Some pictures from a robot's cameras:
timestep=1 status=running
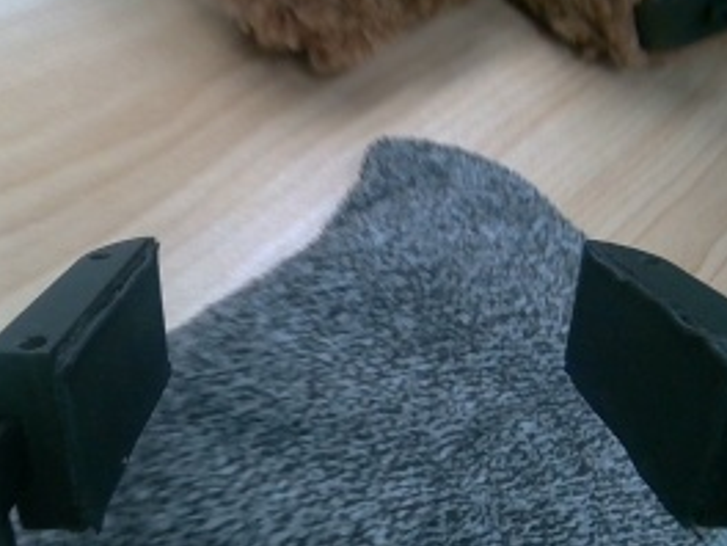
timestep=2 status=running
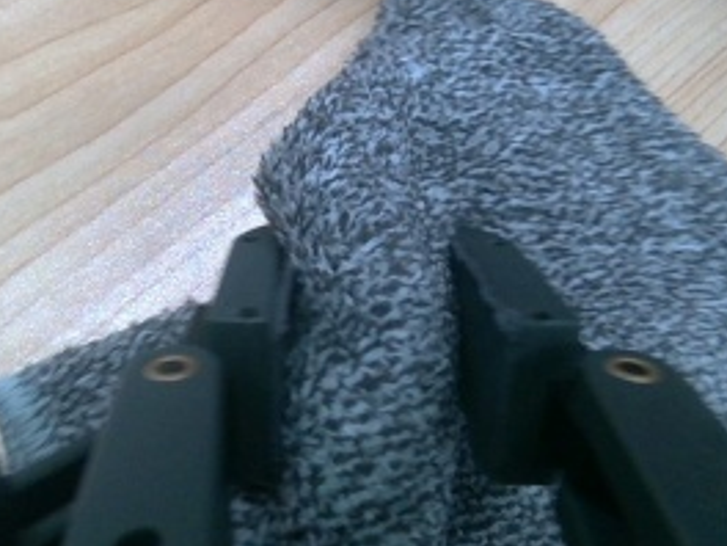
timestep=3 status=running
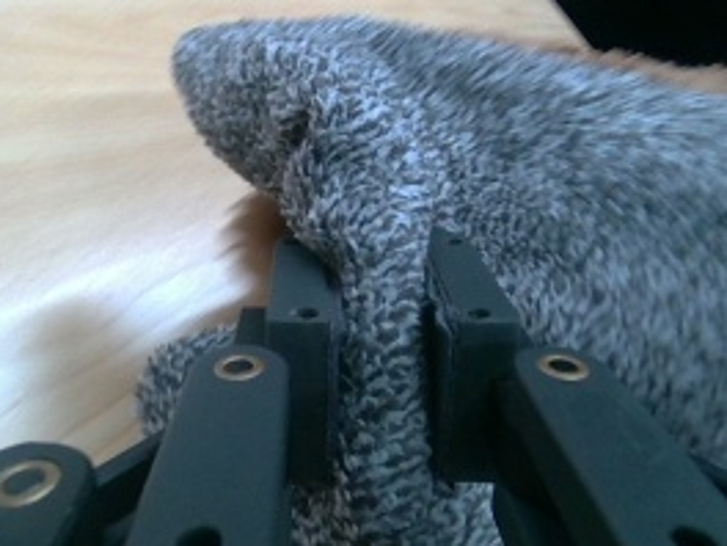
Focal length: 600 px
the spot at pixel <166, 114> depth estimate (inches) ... 8.7
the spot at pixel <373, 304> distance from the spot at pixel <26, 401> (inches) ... 4.2
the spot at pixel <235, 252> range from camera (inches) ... 8.2
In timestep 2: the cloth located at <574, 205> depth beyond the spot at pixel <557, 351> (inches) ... 1.6
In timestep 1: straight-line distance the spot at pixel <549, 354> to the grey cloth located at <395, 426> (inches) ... 1.8
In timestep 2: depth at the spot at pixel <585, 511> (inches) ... 2.7
